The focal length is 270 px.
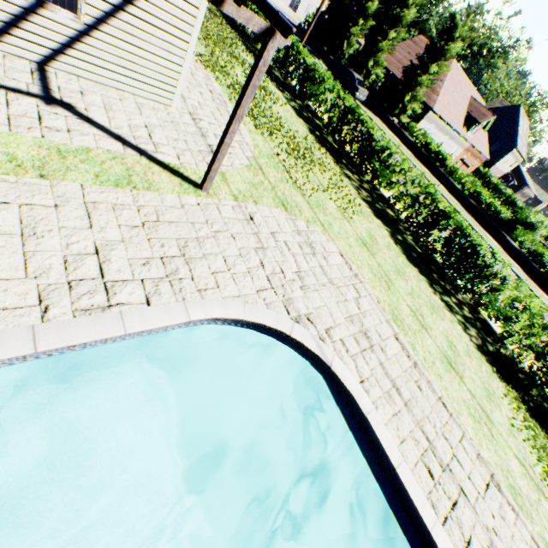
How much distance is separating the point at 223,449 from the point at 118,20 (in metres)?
9.08

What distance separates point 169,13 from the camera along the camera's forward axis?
5699 mm

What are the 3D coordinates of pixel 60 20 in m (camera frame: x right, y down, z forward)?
(-3.99, -4.74, 5.11)

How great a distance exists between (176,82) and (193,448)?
846 centimetres

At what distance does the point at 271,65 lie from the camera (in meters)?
16.6

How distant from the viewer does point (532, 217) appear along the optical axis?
73.0 feet

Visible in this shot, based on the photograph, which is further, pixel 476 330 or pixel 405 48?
pixel 405 48

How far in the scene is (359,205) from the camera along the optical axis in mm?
10469

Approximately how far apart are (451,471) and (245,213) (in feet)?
21.0

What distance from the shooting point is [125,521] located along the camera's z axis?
4477 millimetres

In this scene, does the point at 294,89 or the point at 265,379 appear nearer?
the point at 265,379

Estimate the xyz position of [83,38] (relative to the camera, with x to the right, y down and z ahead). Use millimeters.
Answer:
(-3786, -4688, 5445)

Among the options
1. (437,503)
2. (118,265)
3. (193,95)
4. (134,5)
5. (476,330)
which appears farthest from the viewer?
(476,330)

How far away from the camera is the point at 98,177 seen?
462 cm

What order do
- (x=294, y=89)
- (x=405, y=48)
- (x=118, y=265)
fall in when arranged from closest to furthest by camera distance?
(x=118, y=265), (x=294, y=89), (x=405, y=48)

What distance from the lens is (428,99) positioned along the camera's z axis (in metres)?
28.4

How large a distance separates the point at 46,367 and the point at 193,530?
398 centimetres

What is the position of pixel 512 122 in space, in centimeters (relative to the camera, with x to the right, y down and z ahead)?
(4052, -2583, 4656)

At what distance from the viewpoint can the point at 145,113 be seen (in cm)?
647

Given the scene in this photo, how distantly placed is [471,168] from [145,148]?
55179mm

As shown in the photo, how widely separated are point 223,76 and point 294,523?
14156 millimetres

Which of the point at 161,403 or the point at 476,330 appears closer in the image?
the point at 161,403

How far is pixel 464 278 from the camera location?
9.85 metres
